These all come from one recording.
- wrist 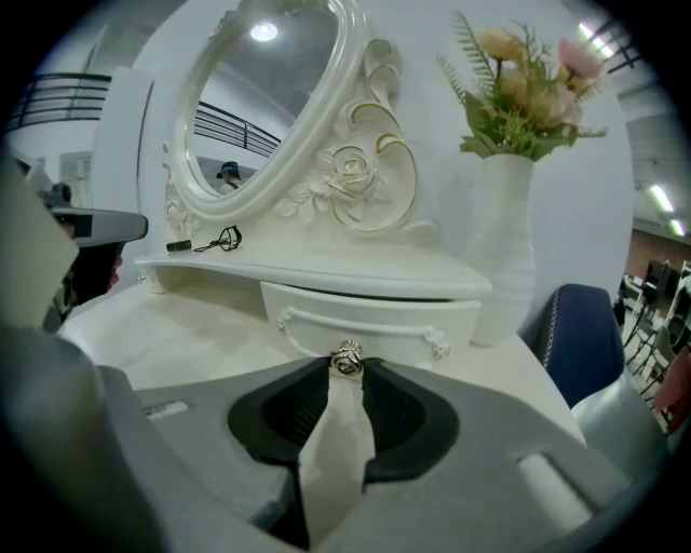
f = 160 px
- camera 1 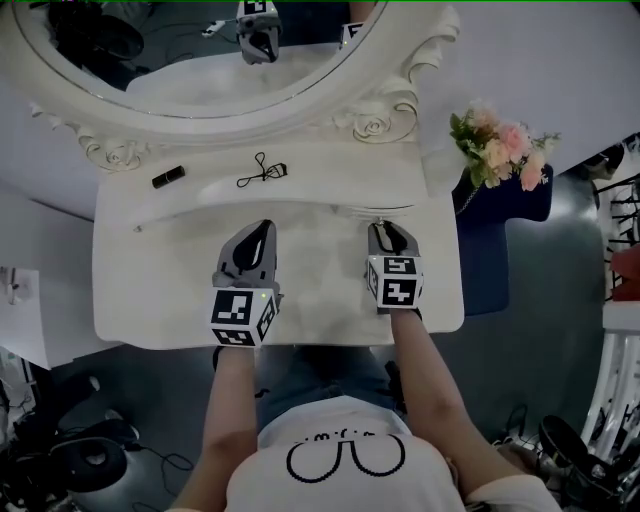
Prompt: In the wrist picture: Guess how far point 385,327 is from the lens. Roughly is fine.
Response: About 11 centimetres.

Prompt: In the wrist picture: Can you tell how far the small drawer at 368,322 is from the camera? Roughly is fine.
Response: About 11 centimetres.

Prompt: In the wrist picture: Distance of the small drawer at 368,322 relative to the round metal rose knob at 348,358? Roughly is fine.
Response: About 3 centimetres.

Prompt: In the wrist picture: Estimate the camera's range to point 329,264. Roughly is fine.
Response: About 12 centimetres.

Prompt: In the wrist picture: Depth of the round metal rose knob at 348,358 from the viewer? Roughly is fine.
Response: About 10 centimetres.

